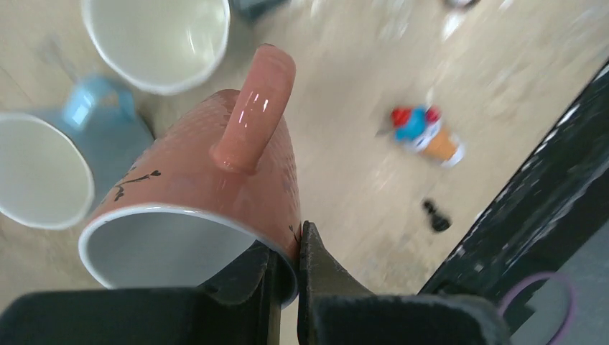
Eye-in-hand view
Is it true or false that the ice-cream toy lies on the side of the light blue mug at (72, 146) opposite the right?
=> false
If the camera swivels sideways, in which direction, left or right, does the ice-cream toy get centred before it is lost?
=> right
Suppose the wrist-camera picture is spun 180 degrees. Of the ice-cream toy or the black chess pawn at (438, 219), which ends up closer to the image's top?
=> the black chess pawn
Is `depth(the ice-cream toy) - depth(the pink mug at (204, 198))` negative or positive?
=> positive
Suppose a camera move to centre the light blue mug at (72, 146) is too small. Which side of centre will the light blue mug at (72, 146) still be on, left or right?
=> left
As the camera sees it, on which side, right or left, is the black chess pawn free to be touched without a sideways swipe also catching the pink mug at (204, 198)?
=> right
